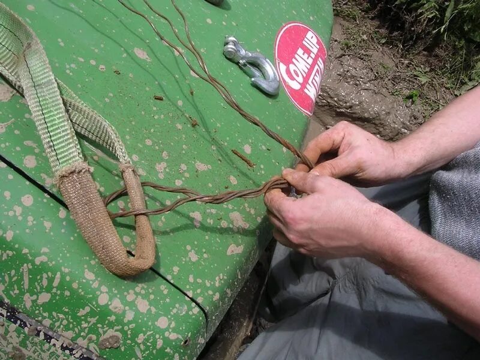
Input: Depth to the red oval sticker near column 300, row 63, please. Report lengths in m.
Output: 0.688 m
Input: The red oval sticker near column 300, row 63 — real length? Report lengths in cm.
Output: 10.0 cm
